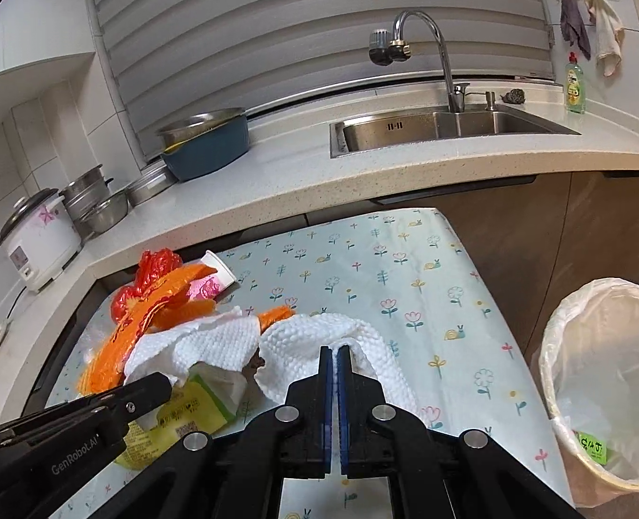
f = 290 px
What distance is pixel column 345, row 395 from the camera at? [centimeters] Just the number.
8.8
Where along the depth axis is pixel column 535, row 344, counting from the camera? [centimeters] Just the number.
66.9
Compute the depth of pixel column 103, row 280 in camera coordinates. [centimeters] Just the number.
54.1
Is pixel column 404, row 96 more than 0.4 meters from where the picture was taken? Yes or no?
yes
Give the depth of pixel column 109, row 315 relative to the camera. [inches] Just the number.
18.0
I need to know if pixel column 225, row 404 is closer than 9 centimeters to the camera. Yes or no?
no
